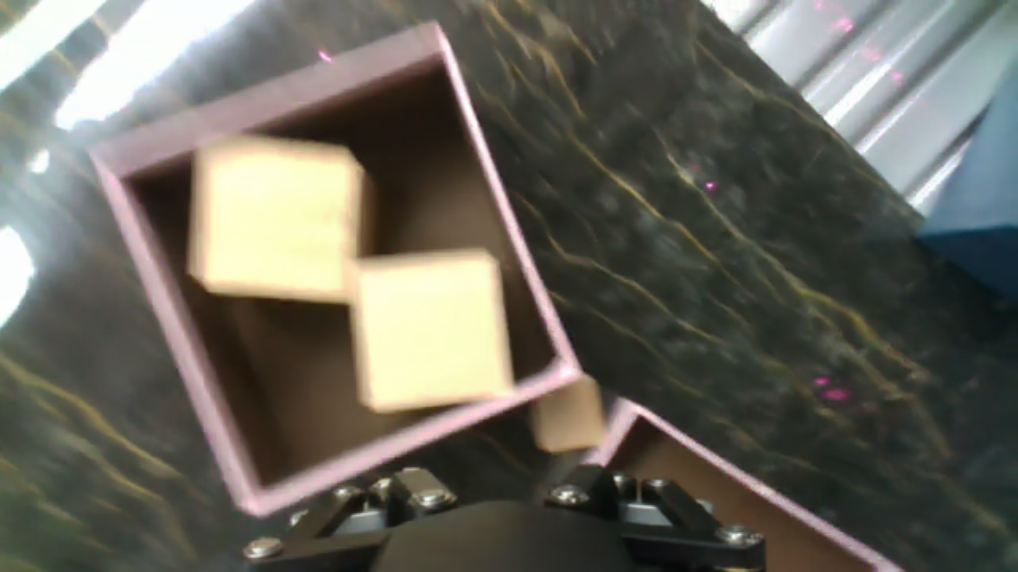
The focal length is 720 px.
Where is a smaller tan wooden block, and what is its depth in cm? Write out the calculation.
Pixel: (430, 310)
Opposite edges: (420, 255), (438, 404)
Apparent size = √((438 − 420)² + (404 − 255)²) = 150 px
True size ≈ 6.3 cm
Distance from the camera = focal length × true size ÷ apparent size = 720 × 6.3 ÷ 150 = 30.2 cm
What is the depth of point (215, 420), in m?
0.285
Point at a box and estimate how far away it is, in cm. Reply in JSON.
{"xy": [379, 102], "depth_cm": 33.5}
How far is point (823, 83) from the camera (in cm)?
37.9
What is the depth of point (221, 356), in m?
0.317
